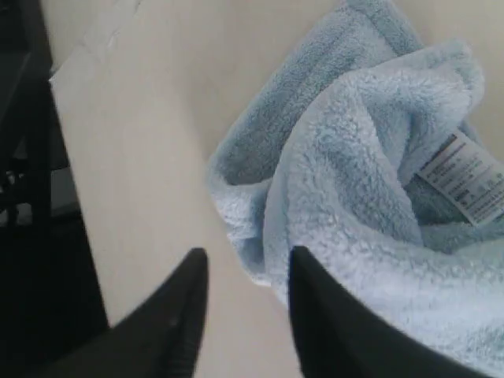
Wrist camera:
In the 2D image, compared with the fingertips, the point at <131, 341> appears lower.
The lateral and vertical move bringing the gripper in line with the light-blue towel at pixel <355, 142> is 4.7cm to the right and 2.6cm up.
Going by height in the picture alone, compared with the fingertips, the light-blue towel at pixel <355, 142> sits higher.
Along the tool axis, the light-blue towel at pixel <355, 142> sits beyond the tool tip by 6.1cm.
